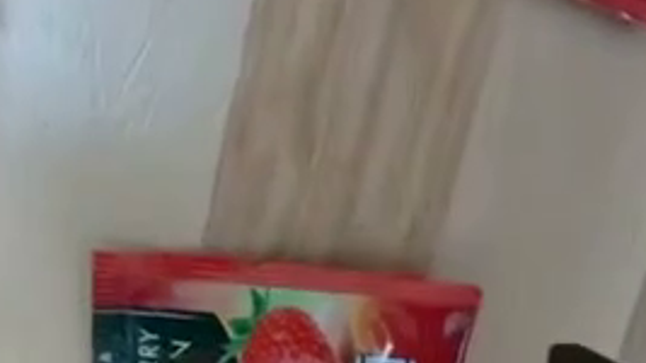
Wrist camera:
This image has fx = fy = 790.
### depth from camera for the spot at (x=148, y=102)
The camera is 15 cm from the spot at (x=148, y=102).

### From where this photo was taken, how far away is the spot at (x=368, y=6)?
Somewhere near 15 cm.

### Distance between the spot at (x=148, y=102) and the spot at (x=477, y=131) please
About 6 cm, straight-line.

### How far is the spot at (x=477, y=131) from where the picture was taken?
Approximately 16 cm.

